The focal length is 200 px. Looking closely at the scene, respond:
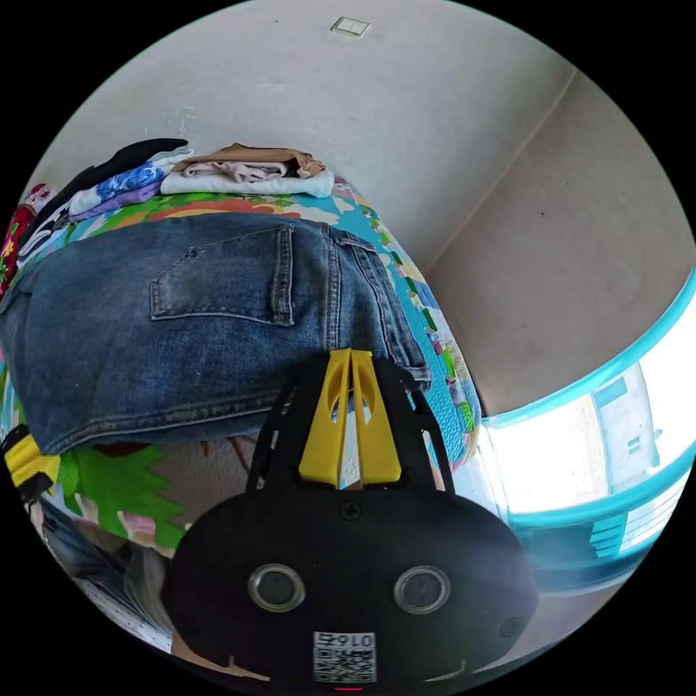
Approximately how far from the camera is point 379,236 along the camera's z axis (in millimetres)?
491

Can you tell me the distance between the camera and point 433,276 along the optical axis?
1624 mm

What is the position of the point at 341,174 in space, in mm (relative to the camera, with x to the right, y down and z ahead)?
(-22, -900, 793)

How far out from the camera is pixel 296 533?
0.04 meters

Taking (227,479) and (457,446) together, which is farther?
(457,446)

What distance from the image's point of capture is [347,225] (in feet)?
1.56

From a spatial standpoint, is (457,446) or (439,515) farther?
(457,446)

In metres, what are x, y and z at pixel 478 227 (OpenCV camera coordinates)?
(0.951, -0.904, 1.114)

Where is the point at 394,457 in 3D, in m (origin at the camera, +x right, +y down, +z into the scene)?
(0.017, 0.035, 0.064)

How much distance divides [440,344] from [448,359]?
0.101 ft

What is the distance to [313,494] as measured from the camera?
4.9 centimetres

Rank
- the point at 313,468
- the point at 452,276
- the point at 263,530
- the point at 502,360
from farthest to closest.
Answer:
the point at 452,276
the point at 502,360
the point at 313,468
the point at 263,530

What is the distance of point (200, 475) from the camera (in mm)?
147

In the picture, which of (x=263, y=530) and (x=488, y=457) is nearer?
(x=263, y=530)

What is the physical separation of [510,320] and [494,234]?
59.6 centimetres

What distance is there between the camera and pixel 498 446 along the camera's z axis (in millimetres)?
1140

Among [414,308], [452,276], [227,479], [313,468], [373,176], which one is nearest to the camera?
[313,468]

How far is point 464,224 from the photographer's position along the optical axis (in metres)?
1.21

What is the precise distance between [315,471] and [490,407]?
151.2cm

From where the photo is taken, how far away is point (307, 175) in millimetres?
438

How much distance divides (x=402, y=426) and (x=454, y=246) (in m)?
1.76

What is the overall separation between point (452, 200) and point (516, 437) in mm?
1634

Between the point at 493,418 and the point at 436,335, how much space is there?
1.19 m
